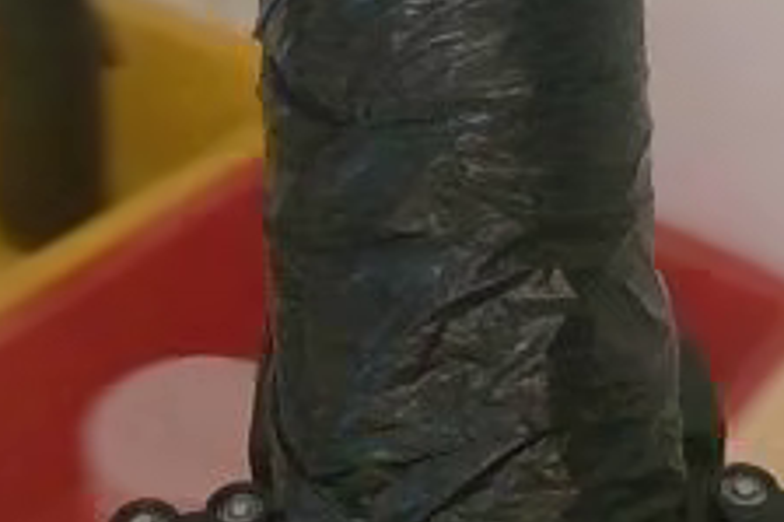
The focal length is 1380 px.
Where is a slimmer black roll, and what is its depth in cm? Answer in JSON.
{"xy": [474, 366], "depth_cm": 12.7}
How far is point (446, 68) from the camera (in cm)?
12.8
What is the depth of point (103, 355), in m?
0.387
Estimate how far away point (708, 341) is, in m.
0.406
